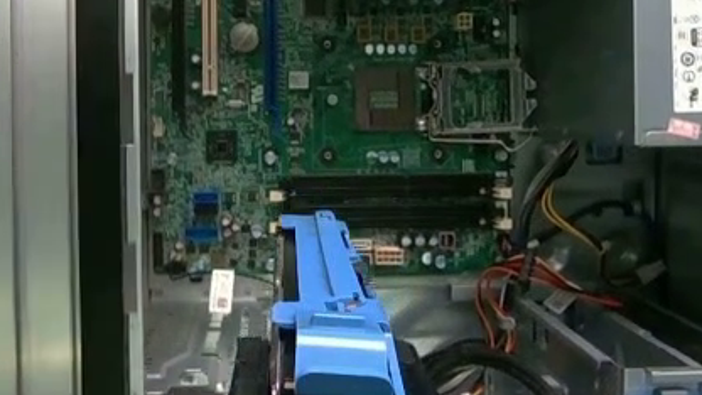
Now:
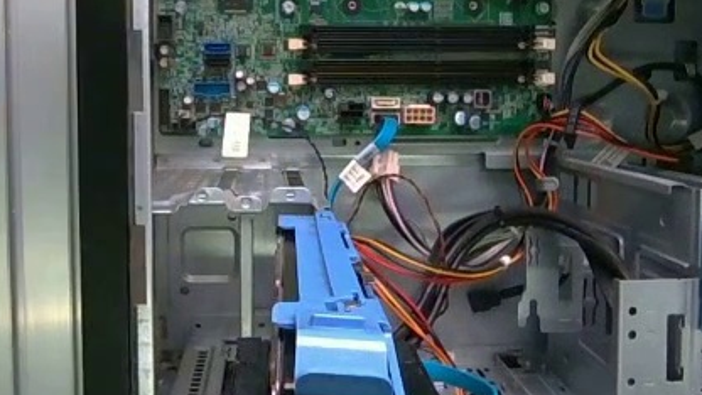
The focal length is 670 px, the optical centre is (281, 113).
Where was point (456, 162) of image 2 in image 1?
[424, 295]
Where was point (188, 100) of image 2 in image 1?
[179, 245]
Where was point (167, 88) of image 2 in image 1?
[161, 232]
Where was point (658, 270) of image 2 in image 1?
out of view
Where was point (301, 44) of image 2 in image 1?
[281, 192]
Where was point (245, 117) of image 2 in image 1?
[229, 272]
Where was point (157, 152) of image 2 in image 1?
[152, 287]
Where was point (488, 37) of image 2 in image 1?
[452, 184]
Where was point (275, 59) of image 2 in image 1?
[258, 205]
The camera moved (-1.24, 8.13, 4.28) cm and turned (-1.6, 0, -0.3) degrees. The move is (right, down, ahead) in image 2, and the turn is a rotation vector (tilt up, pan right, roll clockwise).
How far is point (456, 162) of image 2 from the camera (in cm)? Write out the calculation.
Same point in image 1: (424, 295)
Lens distortion: small
Without the rotation = (424, 295) rotated by (1.6, 0, 0.3) degrees = (422, 276)
Parallax in y = 276 − 162 = 114 px
Pixels from centre = 276 − 113 = 163 px
Depth = (focal length × move down − pixels from centre × move ahead) ÷ parallax = (670 × 8.13 − 163 × 4.28) ÷ 114 = (5447.1 − 697.64) ÷ 114 = 4749.46 ÷ 114 = 41.7 cm
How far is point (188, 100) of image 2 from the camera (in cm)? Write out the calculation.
Same point in image 1: (179, 245)
Lens distortion: small
Without the rotation = (179, 245) rotated by (1.6, 0, 0.3) degrees = (179, 225)
Parallax in y = 225 − 100 = 125 px
Pixels from centre = 225 − 113 = 112 px
Depth = (focal length × move down − pixels from centre × move ahead) ÷ parallax = (670 × 8.13 − 112 × 4.28) ÷ 125 = (5447.1 − 479.36) ÷ 125 = 4967.74 ÷ 125 = 39.7 cm
